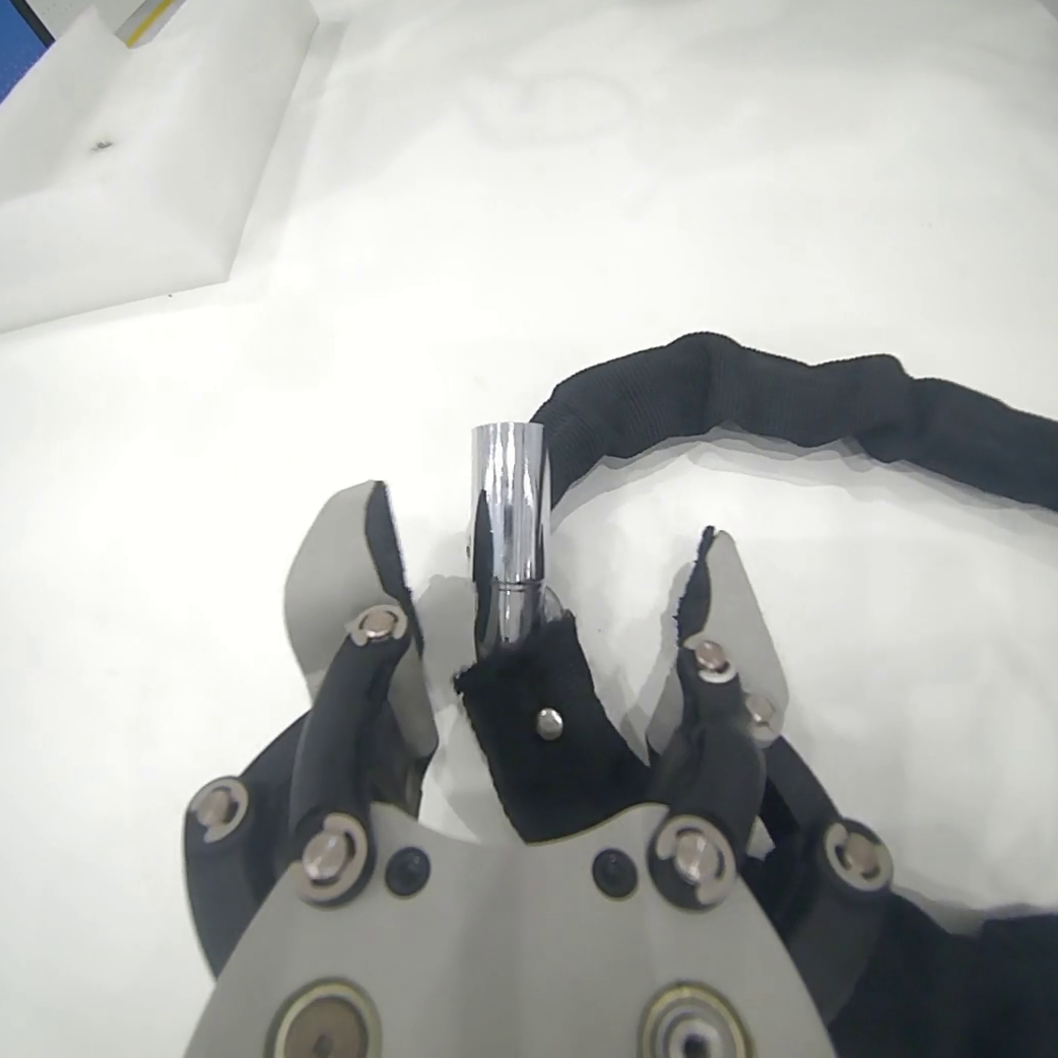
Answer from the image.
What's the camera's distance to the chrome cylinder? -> 10.4 cm
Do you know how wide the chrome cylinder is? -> 1.7 cm
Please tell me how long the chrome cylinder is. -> 4.6 cm
